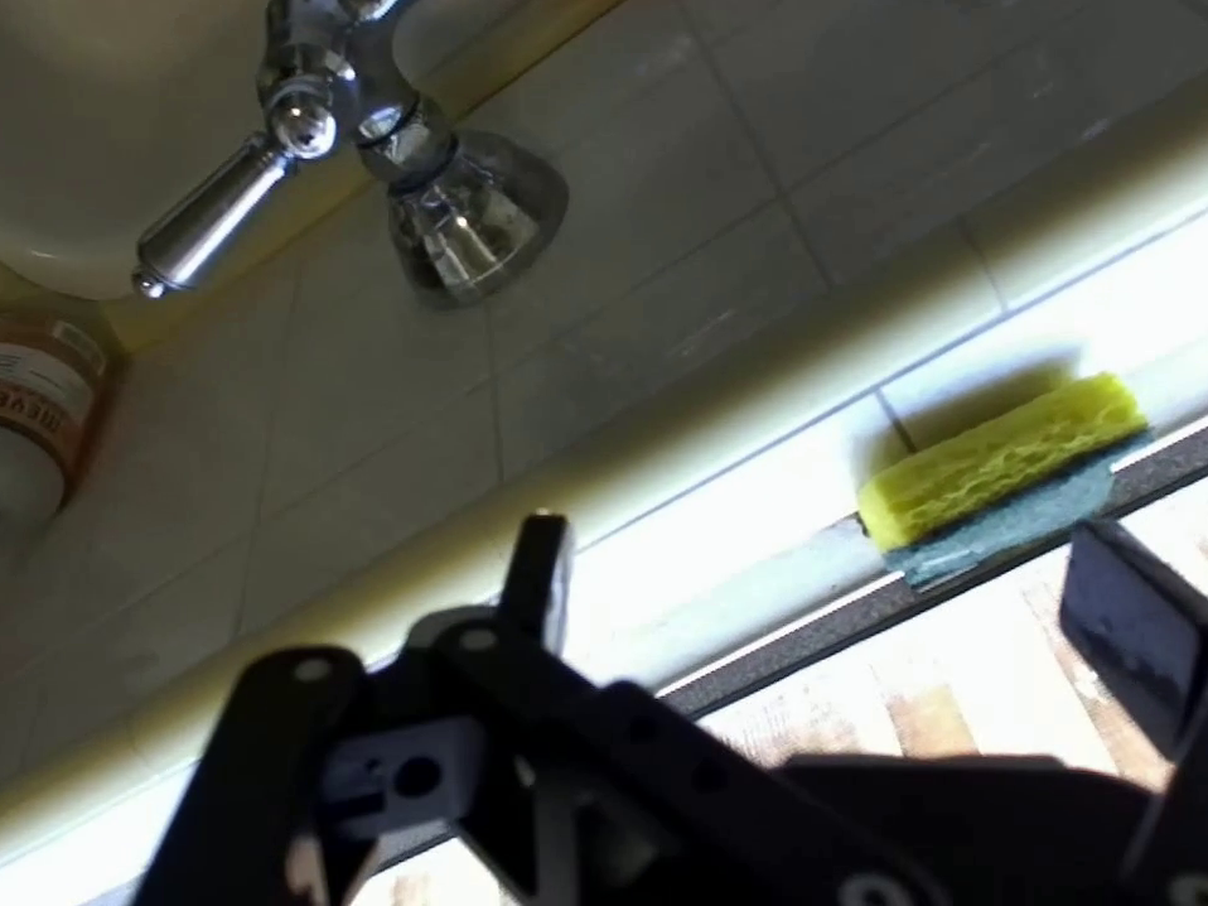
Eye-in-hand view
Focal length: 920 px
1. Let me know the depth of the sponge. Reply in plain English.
The z-distance from the camera to the sponge is 23.3 centimeters.
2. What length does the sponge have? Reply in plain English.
Based on the photo, the length of the sponge is estimated at 7.4 centimeters.
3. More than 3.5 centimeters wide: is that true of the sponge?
No.
